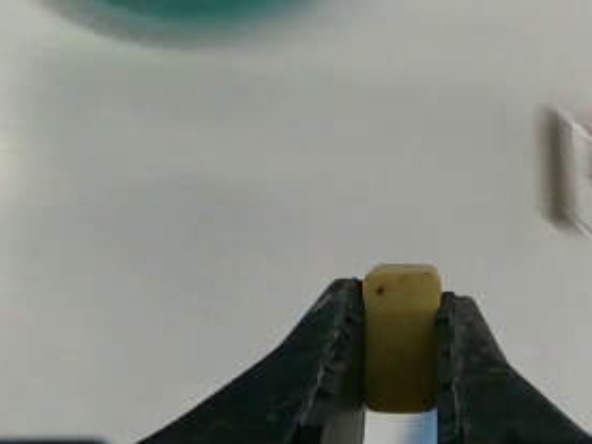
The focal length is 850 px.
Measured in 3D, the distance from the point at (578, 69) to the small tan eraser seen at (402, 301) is 13.2 inches.
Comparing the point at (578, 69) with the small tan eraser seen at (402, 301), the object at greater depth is the point at (578, 69).
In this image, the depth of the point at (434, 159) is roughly 16.1 inches.
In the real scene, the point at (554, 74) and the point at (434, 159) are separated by 3.2 inches, point to point.
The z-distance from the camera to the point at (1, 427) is 14.5 inches.
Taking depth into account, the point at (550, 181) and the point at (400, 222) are 3.3 inches apart.
